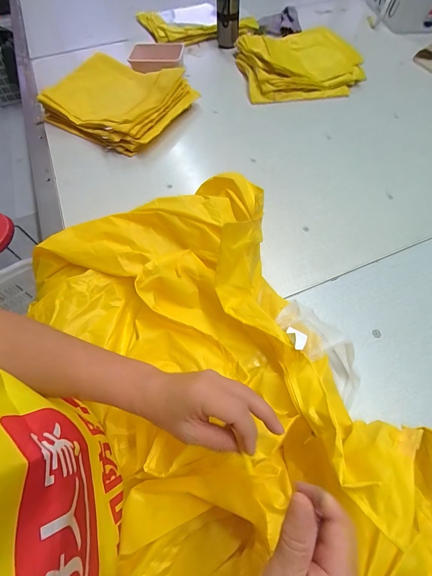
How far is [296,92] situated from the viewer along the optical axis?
31.97 inches

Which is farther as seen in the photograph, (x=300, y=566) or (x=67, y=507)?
(x=67, y=507)

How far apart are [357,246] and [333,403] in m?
0.335

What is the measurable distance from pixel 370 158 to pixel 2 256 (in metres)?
1.629

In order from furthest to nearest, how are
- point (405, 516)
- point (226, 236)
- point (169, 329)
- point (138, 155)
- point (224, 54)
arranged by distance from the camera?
point (224, 54) → point (138, 155) → point (169, 329) → point (226, 236) → point (405, 516)

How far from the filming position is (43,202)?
65.1 centimetres

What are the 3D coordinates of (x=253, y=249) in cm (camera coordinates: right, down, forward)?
(6.3, -6.4, 45.2)

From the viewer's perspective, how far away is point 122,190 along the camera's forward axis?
0.658 m

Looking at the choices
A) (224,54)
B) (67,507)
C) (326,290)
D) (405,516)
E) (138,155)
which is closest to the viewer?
(67,507)

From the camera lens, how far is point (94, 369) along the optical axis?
0.271 metres

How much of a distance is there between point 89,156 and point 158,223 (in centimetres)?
36.7

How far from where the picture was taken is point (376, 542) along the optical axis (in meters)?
0.276

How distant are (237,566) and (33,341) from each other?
0.330 meters

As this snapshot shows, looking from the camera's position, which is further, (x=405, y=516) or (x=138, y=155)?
(x=138, y=155)

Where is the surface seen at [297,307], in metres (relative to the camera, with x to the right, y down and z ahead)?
(0.125, 0.030, 0.411)

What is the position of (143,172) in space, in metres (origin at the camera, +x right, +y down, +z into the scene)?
(-0.179, -0.286, 0.661)

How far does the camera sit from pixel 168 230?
19.87 inches

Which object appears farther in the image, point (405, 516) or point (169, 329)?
point (169, 329)

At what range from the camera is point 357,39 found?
1022 millimetres

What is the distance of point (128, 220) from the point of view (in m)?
0.499

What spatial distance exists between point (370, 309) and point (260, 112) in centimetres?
64.8

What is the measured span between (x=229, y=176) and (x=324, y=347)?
34.5 cm

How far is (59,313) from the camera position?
0.430 metres
